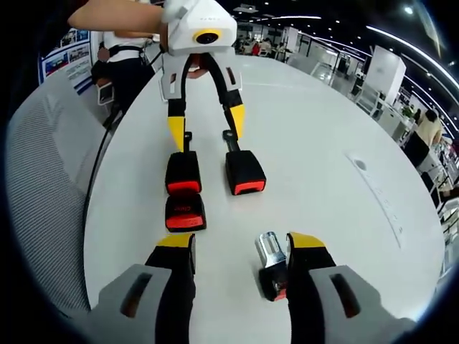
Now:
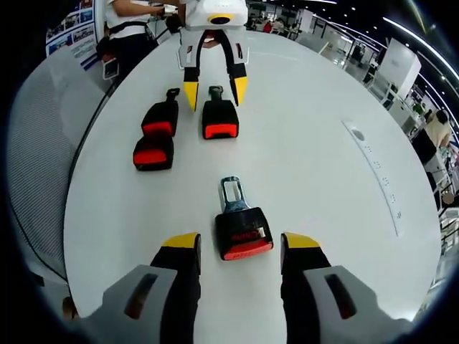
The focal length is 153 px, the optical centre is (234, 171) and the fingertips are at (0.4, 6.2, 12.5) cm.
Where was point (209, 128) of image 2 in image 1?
[238, 186]
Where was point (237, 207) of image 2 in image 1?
[275, 258]
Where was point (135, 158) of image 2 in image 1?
[168, 222]
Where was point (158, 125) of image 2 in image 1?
[184, 185]
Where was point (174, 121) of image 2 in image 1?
[199, 177]
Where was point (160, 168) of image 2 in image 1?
[195, 230]
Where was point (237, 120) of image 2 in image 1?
[263, 174]
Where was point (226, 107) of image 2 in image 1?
[249, 159]
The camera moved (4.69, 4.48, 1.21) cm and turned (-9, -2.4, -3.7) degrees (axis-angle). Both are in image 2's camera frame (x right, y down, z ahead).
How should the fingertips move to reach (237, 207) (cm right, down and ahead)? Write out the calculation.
Same point in image 1: (275, 258)
Lens distortion: too large to triangulate
Depth ≈ 15.1 cm
Right of the camera ≈ 0.2 cm
Down from the camera ≈ 3.7 cm
Offset = (right, down, depth) - fingertips = (0.2, 3.7, 15.1) - (0.4, 6.2, 12.5) = (-0.2, -2.5, 2.6) cm
Between the fingers? no
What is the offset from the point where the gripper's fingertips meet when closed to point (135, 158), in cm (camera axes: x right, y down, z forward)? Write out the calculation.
Same point in image 1: (168, 222)
Lens distortion: too large to triangulate
Depth ≈ 15.5 cm
Right of the camera ≈ -12.0 cm
Down from the camera ≈ -1.6 cm
Offset = (right, down, depth) - fingertips = (-12.0, -1.6, 15.5) - (0.4, 6.2, 12.5) = (-12.4, -7.8, 3.0) cm
Between the fingers? no
